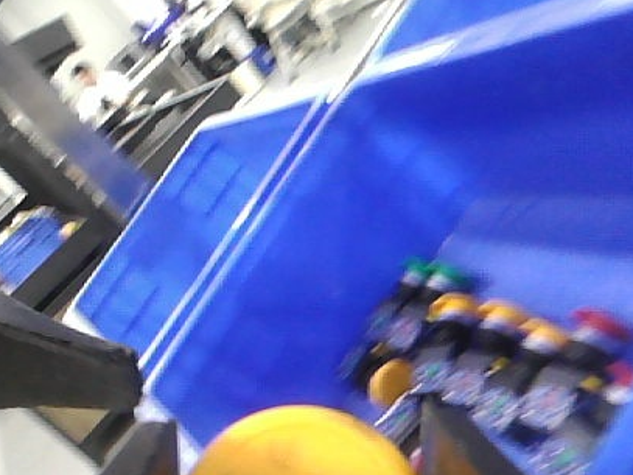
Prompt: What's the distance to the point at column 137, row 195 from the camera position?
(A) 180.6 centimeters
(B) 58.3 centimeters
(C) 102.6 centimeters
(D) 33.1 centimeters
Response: (C)

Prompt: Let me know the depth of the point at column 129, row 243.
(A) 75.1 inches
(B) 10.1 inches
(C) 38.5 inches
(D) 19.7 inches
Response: (C)

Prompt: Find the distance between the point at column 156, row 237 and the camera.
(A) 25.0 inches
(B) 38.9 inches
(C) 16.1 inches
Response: (B)

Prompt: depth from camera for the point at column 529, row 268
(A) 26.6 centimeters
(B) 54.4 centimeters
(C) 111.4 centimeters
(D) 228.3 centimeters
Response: (B)

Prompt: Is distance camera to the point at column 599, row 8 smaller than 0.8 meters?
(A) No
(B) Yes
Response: (B)

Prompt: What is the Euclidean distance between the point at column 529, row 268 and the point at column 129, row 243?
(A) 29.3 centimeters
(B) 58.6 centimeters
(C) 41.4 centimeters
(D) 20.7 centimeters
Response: (B)

